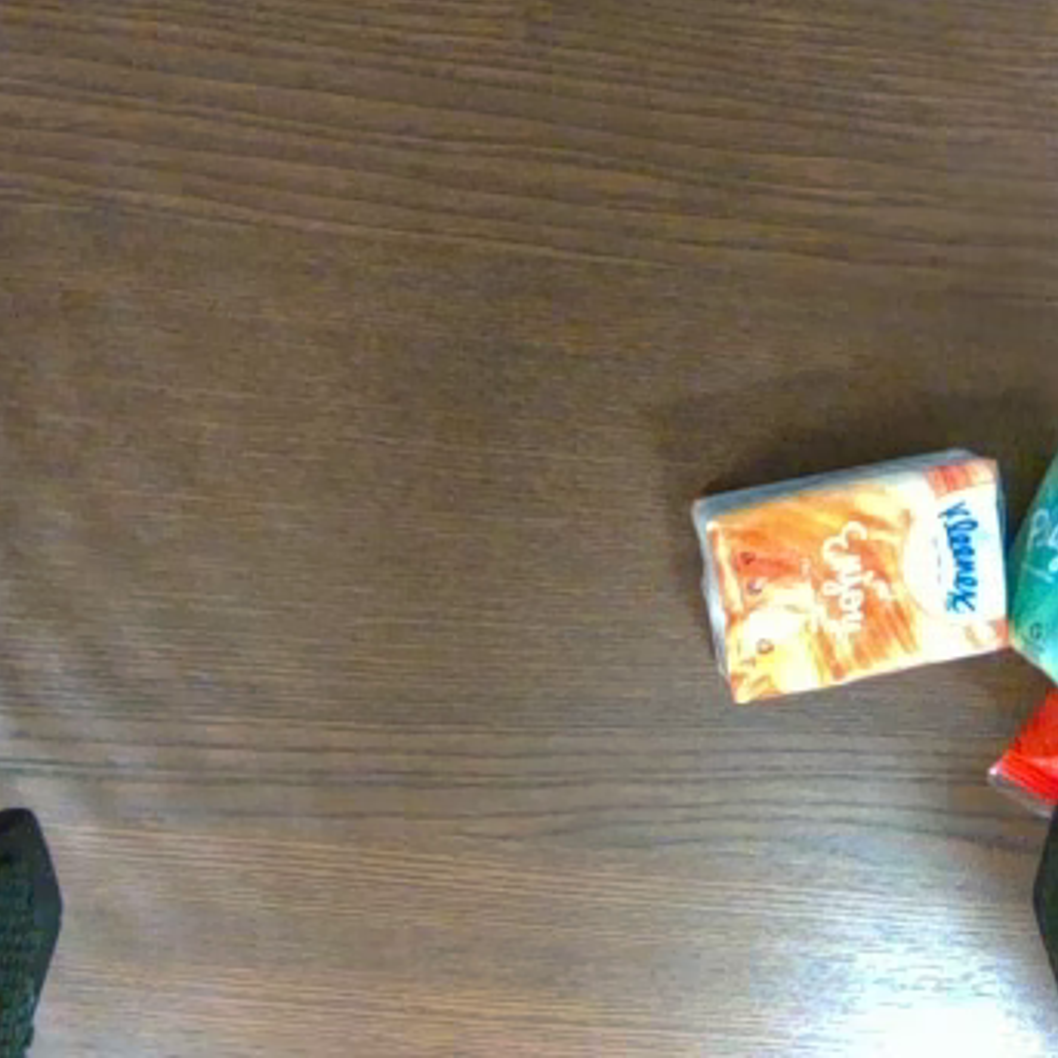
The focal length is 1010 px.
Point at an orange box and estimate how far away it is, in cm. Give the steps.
Location: (849, 553)
Endpoints: (707, 603), (1001, 547)
Size in pixels = √((1001 − 707)² + (603 − 547)²) = 299 px
Real size ≈ 7.7 cm
Distance = focal length × real size / size in pixels = 1010 × 7.7 / 299 = 26.0 cm
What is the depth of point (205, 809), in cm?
29.7
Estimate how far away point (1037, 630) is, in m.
0.253
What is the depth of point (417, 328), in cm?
27.0
